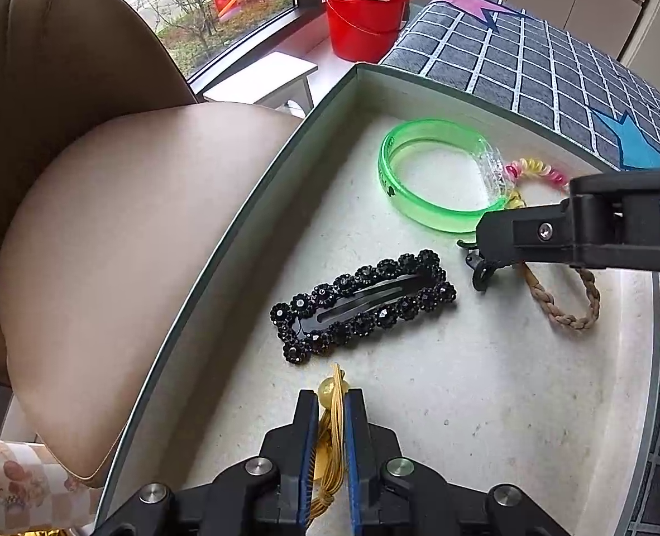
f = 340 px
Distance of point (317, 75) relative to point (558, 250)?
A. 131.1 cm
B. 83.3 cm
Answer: A. 131.1 cm
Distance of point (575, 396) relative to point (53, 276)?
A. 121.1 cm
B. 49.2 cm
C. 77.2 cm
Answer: B. 49.2 cm
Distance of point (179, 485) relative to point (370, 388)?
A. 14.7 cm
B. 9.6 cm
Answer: B. 9.6 cm
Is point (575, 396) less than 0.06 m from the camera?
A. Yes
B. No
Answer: B. No
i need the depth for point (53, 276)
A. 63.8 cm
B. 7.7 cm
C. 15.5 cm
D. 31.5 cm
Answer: D. 31.5 cm
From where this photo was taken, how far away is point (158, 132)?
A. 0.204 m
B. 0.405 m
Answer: B. 0.405 m
